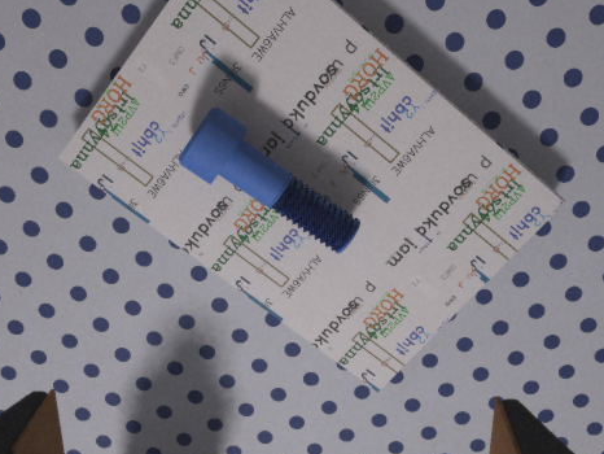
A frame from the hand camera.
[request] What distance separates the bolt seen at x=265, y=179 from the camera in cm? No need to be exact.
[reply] 32 cm
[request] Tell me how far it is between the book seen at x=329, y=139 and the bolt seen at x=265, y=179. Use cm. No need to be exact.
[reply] 4 cm
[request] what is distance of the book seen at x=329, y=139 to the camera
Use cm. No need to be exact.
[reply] 33 cm
